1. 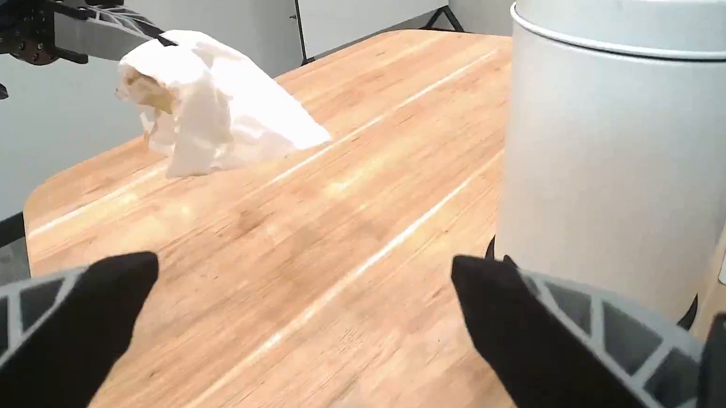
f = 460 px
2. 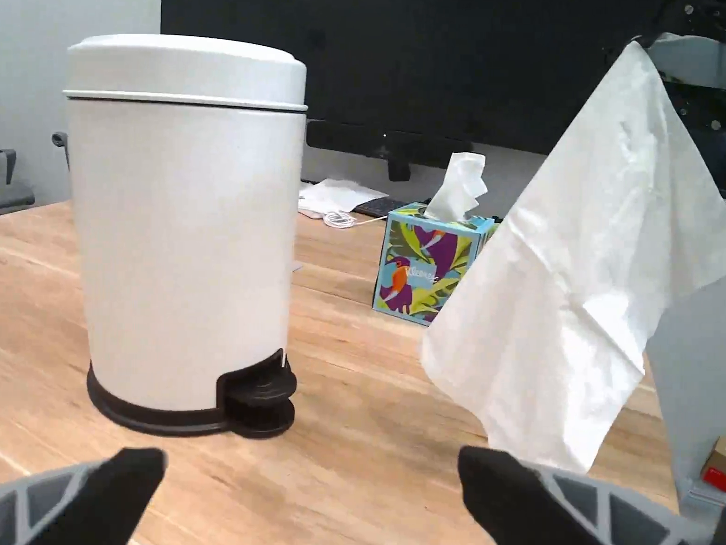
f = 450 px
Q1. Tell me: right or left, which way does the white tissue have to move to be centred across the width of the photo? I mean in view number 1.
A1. right

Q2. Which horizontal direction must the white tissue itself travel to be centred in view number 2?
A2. left

